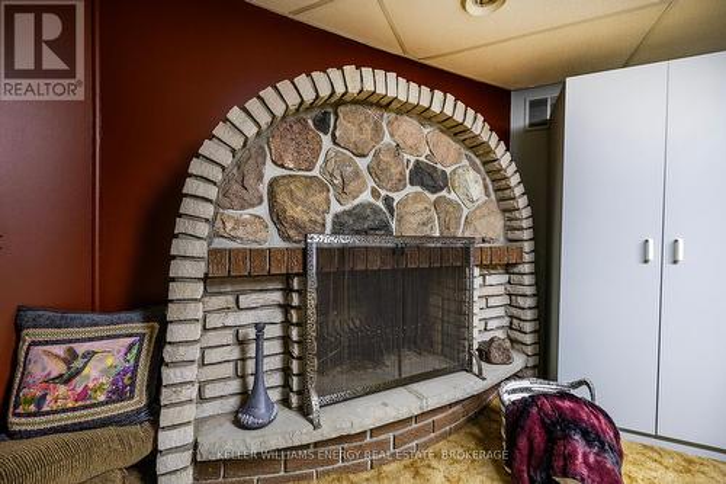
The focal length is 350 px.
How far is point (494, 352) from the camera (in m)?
2.184
